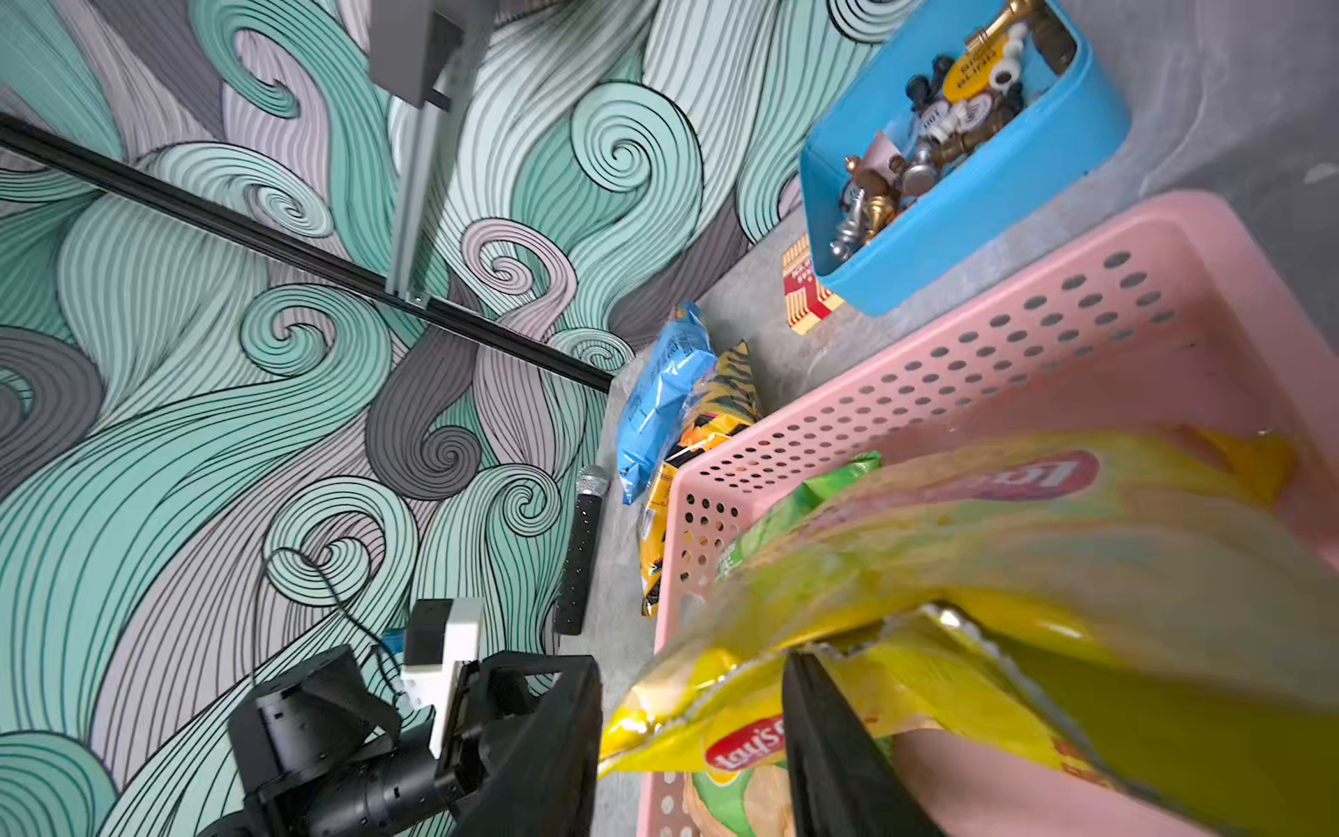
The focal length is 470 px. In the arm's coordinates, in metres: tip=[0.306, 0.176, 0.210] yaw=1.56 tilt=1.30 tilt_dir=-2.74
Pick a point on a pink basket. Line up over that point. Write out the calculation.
Pink basket: at (1155, 323)
Spot straight below the gripper: (1112, 730)
Error right in the picture ≈ 0.083 m
Error up in the picture ≈ 0.135 m
Picture right, in the arm's axes = (cos(yaw), sin(yaw)) = (cos(1.56), sin(1.56)) = (0.011, 1.000)
Picture up, in the arm's axes = (-sin(yaw), cos(yaw)) = (-1.000, 0.011)
Move = error right * picture right + error up * picture up = 0.083 * (0.011, 1.000) + 0.135 * (-1.000, 0.011) = (-0.134, 0.084) m
Target = tip + move = (0.306, 0.176) + (-0.134, 0.084) = (0.172, 0.260) m
Length of the move = sqrt((-0.134)^2 + 0.084^2) = 0.158 m
Already lined up (within 0.02 m)? 0.158 >= 0.02, so no
